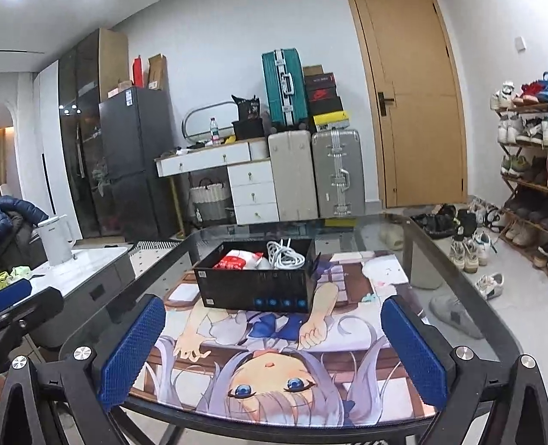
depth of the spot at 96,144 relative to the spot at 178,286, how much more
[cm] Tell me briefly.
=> About 168 cm.
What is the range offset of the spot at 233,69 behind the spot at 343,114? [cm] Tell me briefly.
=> Roughly 36 cm farther from the camera.
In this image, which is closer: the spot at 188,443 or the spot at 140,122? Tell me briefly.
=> Pretty sure it's the spot at 188,443.
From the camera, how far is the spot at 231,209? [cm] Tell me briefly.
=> The spot at 231,209 sits about 216 cm away.
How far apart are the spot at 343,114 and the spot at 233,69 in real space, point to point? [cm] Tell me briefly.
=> Approximately 114 cm.
